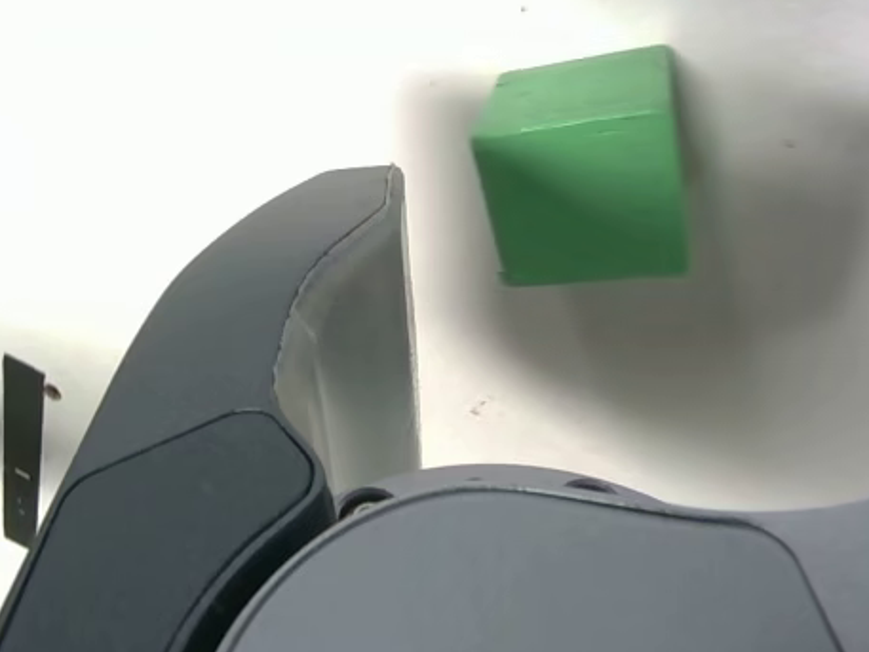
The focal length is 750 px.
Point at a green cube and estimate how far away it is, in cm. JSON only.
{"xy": [575, 137], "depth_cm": 14.9}
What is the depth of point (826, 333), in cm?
19.9
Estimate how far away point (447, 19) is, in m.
0.185
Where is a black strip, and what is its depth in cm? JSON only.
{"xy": [21, 379], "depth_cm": 31.7}
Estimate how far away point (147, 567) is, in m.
0.063
